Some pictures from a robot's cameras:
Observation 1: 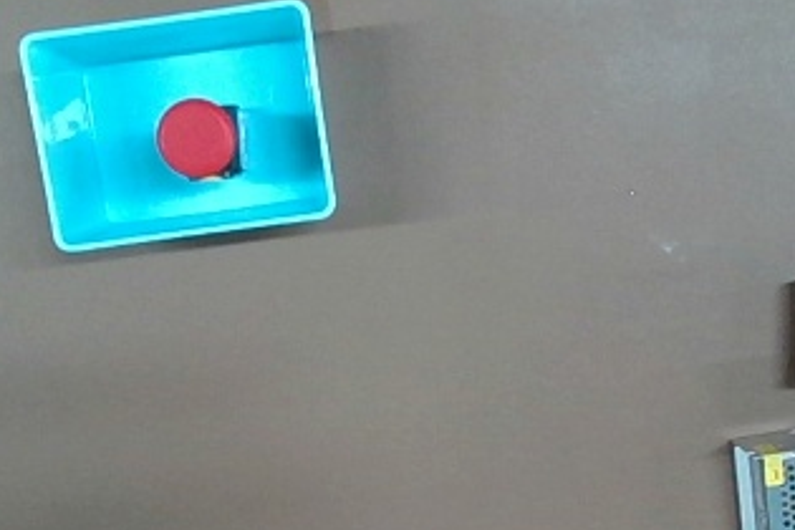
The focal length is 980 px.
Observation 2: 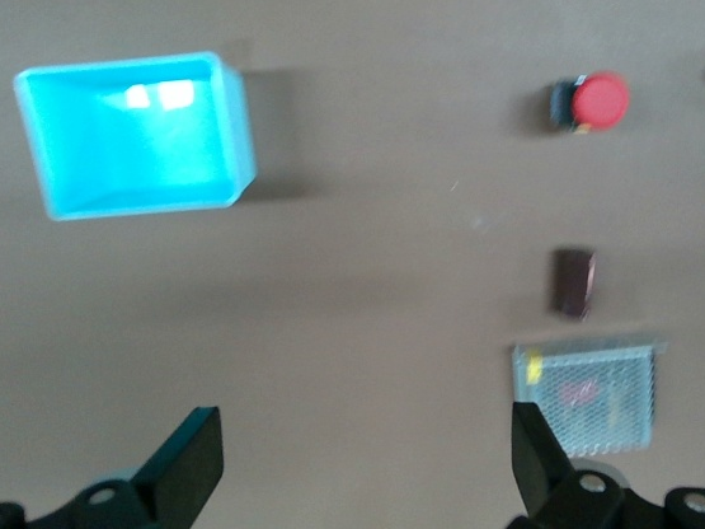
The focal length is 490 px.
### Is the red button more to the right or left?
right

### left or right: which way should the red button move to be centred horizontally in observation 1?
right

